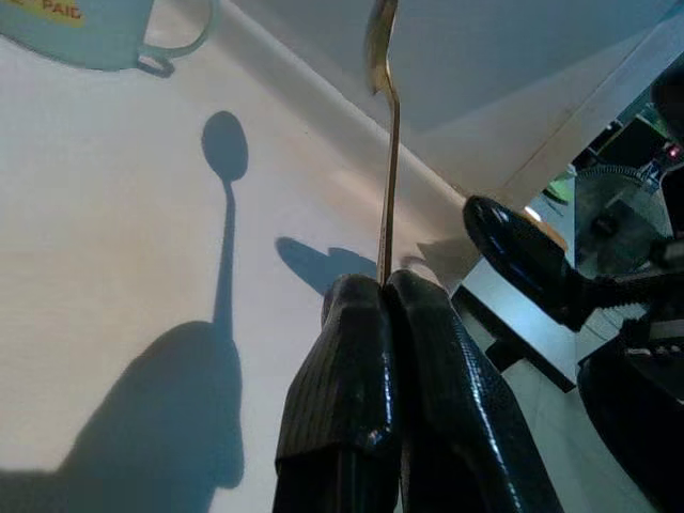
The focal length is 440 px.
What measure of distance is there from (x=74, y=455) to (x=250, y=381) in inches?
2.13

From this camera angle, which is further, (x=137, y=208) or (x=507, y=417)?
(x=137, y=208)

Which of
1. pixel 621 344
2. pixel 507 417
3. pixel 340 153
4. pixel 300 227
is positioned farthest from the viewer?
pixel 340 153

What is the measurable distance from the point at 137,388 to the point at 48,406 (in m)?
0.021

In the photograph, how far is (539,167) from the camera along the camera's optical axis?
0.269 metres

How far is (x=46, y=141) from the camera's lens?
175mm

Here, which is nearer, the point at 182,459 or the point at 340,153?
the point at 182,459

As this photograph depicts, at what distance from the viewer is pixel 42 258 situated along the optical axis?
0.450 feet

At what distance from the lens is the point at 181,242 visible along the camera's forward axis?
0.573 feet

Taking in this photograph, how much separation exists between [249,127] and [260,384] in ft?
0.598

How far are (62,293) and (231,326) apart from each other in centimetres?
5.4

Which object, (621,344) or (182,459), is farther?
(621,344)

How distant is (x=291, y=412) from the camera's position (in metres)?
0.065

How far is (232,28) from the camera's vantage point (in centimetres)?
32.7

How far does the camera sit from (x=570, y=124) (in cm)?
25.4

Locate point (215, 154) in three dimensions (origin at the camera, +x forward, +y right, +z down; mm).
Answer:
(235, -71, -55)

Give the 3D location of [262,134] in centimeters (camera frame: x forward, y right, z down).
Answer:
(28.0, -5.5, -7.9)

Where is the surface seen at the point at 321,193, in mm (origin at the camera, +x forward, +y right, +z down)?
(267, -16, -38)

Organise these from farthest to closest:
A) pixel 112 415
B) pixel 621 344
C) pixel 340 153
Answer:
pixel 340 153 → pixel 621 344 → pixel 112 415

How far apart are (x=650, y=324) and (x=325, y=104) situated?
0.788 ft

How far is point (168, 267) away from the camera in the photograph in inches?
6.38

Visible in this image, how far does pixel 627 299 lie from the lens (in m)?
0.167

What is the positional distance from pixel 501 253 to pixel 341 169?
5.97 inches
